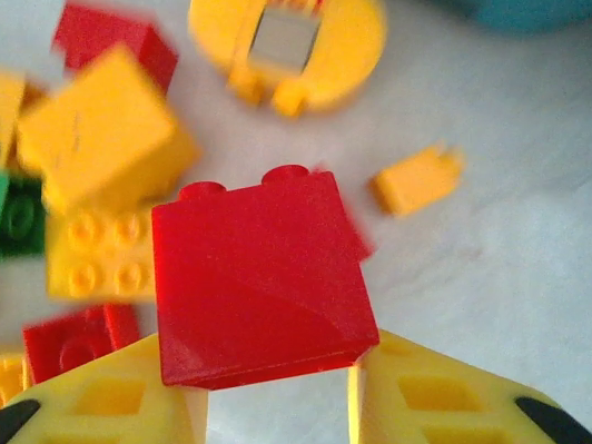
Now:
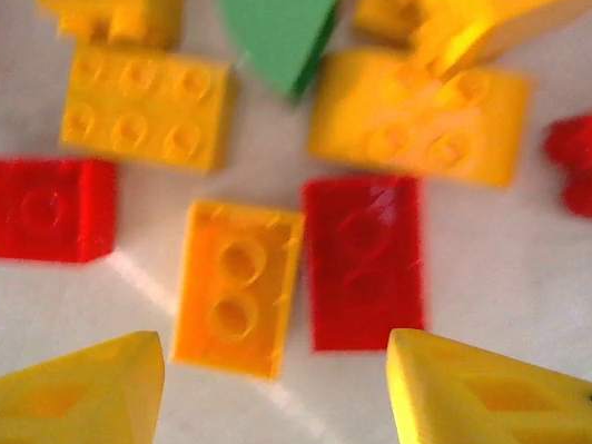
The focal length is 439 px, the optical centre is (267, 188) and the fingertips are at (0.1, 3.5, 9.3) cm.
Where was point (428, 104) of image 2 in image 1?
[111, 242]
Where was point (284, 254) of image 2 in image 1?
[21, 388]
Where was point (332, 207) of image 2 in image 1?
[50, 343]
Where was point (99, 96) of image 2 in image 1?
out of view
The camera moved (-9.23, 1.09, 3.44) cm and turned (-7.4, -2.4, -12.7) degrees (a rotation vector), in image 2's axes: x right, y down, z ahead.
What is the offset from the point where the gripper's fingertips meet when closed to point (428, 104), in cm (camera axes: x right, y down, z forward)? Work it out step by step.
Match in image 1: (111, 242)
Lens distortion: small
Corrected for the turn = (111, 242) rotated by (7.4, 2.4, 12.7) degrees = (130, 152)
Parallax in x = 130 - 428 = -298 px
Pixels from centre = 130 - 267 = -137 px
Depth = (focal length * move right - pixels from centre * move ahead) / parallax = (439 * (-9.23) - (-137) * 3.44) / (-298) = (-4051.97 - (-471.28)) / (-298) = -3580.69 / (-298) = 12.0 cm
Right of the camera = (x - centre x) * depth / focal length = (428 - 267) * 12.0 / 439 = 4.4 cm
Down from the camera = (y - centre y) * depth / focal length = (104 - 188) * 12.0 / 439 = -2.3 cm
Offset = (right, down, depth) - fingertips = (4.4, -2.3, 12.0) - (0.1, 3.5, 9.3) = (4.3, -5.8, 2.7) cm
If I closed now, would that point be between the fingertips? no
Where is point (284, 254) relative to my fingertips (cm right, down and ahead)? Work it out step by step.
Match in image 1: (21, 388)
Lens distortion: small
Corrected for the turn = (21, 388) rotated by (7.4, 2.4, 12.7) degrees = (24, 268)
Parallax in x = 24 - 284 = -260 px
Pixels from centre = 24 - 267 = -243 px
Depth = (focal length * move right - pixels from centre * move ahead) / parallax = (439 * (-9.23) - (-243) * 3.44) / (-260) = (-4051.97 - (-835.92)) / (-260) = -3216.05 / (-260) = 12.4 cm
Right of the camera = (x - centre x) * depth / focal length = (284 - 267) * 12.4 / 439 = 0.5 cm
Down from the camera = (y - centre y) * depth / focal length = (254 - 188) * 12.4 / 439 = 1.9 cm
Offset = (right, down, depth) - fingertips = (0.5, 1.9, 12.4) - (0.1, 3.5, 9.3) = (0.4, -1.6, 3.1) cm
If I closed now, would that point be between the fingertips? no
